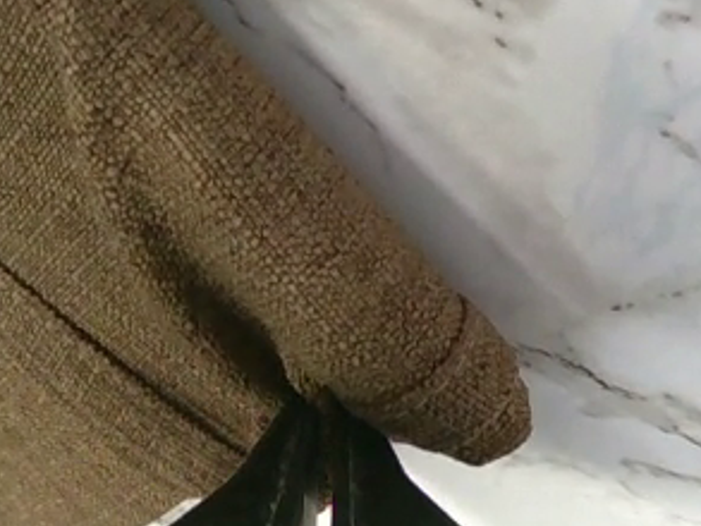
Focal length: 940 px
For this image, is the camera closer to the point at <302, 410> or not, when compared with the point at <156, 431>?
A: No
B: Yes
B
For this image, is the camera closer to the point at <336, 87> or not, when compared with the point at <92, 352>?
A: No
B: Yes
B
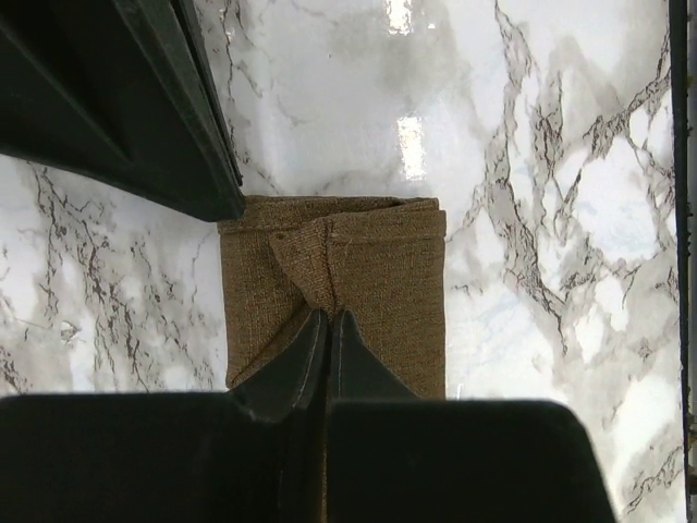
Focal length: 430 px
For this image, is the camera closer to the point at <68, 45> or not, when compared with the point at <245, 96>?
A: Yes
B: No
A
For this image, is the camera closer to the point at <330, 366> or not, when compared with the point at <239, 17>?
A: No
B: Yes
B
